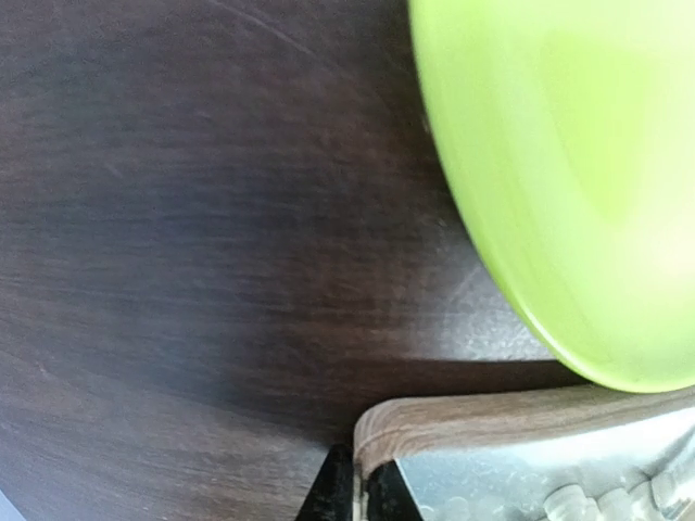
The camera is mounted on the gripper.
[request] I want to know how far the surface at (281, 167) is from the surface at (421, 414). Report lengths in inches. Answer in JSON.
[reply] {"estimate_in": 2.5}
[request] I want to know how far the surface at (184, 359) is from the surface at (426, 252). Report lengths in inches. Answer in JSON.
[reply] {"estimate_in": 2.6}
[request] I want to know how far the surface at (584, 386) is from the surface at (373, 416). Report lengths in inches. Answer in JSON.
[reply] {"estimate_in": 2.4}
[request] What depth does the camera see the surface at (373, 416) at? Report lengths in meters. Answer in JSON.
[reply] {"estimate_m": 0.085}
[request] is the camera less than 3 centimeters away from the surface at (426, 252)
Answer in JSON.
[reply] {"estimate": false}
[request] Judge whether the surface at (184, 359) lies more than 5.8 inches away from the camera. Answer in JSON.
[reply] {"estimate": false}
